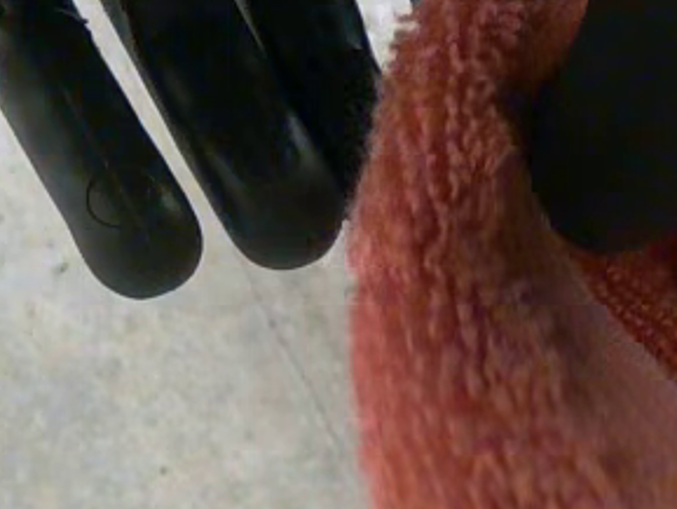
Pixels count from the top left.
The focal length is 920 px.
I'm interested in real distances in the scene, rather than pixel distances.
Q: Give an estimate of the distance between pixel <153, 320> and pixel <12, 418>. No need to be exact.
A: Straight line: 12cm.
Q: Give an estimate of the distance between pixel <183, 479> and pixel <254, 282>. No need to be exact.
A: Straight line: 16cm.
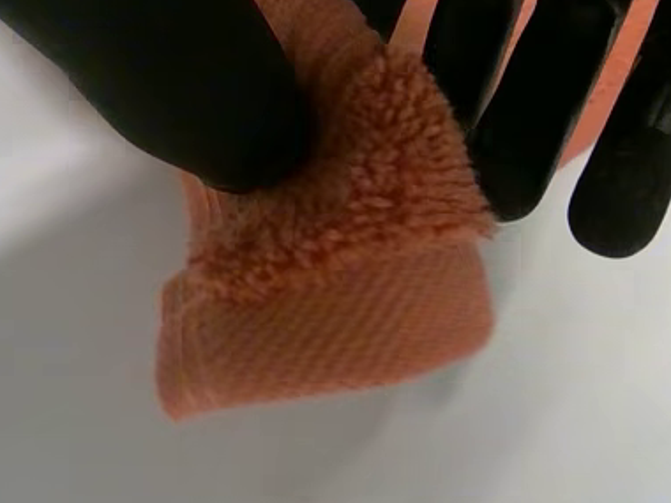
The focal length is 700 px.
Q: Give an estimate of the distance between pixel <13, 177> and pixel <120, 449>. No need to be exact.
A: Straight line: 6cm.
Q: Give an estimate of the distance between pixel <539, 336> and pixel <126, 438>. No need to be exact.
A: Straight line: 11cm.
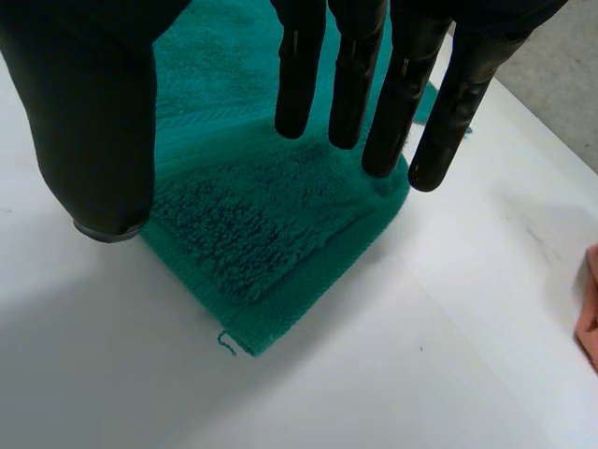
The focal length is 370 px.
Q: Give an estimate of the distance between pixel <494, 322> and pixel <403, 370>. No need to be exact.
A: Straight line: 8cm.
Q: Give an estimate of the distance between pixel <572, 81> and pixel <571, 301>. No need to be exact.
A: Straight line: 45cm.
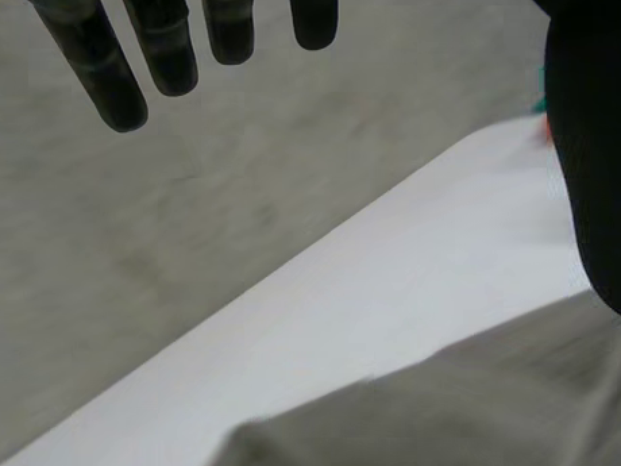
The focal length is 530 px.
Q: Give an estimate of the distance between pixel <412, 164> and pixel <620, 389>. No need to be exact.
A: Straight line: 64cm.
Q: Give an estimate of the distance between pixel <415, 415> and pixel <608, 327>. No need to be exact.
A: Straight line: 12cm.
